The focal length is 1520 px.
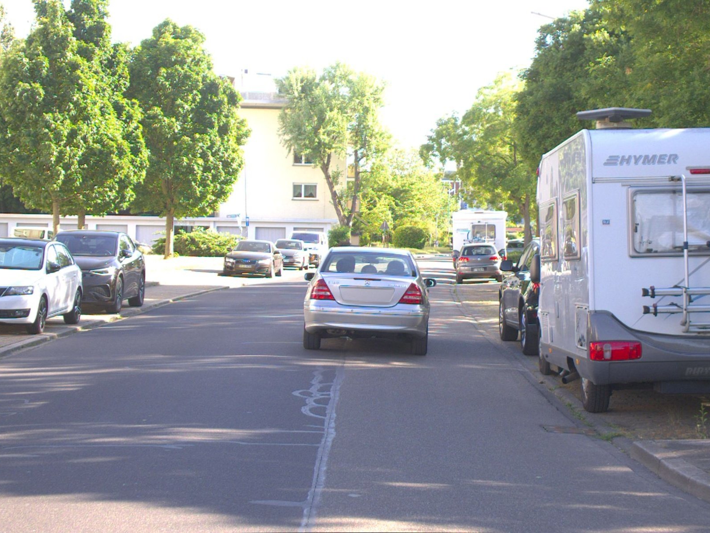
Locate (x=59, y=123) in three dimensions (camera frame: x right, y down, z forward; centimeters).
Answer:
(-997, -478, 5124)

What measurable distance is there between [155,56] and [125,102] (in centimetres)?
993

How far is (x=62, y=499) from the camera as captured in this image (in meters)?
8.65

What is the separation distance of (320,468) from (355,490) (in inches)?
35.0

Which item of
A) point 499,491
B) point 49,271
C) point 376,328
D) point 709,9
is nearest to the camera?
point 499,491

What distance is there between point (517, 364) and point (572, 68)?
2484 cm

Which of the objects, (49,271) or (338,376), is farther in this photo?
(49,271)

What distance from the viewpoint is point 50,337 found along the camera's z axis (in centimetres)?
2270

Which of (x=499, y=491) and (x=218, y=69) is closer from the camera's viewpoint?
(x=499, y=491)

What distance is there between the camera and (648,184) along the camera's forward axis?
43.9 feet

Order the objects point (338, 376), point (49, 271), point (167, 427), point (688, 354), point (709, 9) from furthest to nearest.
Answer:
point (709, 9), point (49, 271), point (338, 376), point (688, 354), point (167, 427)

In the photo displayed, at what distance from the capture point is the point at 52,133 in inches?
2012

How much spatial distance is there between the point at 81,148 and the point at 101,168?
5.43ft

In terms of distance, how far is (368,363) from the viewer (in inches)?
731

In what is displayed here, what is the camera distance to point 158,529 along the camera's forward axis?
7836 mm

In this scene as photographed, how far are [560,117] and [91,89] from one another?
686 inches

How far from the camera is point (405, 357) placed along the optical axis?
19.9 meters

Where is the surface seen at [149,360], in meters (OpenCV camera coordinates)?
(-2.52, 1.15, 18.67)

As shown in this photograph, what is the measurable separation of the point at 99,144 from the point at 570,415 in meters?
39.6

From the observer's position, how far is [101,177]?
2056 inches

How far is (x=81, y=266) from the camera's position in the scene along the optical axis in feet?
84.2

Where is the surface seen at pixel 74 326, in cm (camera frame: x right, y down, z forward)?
(-462, 98, 2507)

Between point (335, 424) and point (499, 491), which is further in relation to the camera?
point (335, 424)
